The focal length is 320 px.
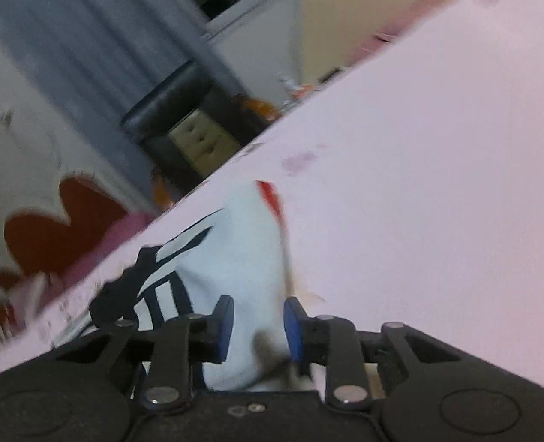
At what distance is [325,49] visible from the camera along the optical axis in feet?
4.621

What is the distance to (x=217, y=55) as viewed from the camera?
128.7 centimetres

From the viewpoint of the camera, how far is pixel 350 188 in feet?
0.869

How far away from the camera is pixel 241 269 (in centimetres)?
26.0

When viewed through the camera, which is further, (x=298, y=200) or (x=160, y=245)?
(x=160, y=245)

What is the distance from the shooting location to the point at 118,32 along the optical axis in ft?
3.707

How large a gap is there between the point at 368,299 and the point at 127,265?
0.389m

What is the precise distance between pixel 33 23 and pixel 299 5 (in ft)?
4.378

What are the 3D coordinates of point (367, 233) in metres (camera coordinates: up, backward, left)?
(-0.008, -0.222, -0.068)

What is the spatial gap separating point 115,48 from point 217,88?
551mm

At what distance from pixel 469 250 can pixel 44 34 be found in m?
1.737

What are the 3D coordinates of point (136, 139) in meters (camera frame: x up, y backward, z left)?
(0.354, -1.254, 0.582)

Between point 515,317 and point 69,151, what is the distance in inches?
72.70

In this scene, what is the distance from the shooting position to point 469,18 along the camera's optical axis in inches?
12.68

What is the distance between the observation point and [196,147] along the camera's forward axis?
1317 mm

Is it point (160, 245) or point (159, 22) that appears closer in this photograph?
point (160, 245)

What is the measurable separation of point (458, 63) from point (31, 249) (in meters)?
2.196

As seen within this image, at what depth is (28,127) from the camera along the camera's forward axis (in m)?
1.317

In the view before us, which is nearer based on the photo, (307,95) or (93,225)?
(307,95)

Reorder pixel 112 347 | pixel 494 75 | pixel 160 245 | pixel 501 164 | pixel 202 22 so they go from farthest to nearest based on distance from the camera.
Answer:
pixel 202 22
pixel 160 245
pixel 494 75
pixel 501 164
pixel 112 347

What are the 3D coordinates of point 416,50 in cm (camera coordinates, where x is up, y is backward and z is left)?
(23.5, -36.1, -19.9)

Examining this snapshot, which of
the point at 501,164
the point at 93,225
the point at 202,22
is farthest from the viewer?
the point at 93,225

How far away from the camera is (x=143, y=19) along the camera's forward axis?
1.141 m
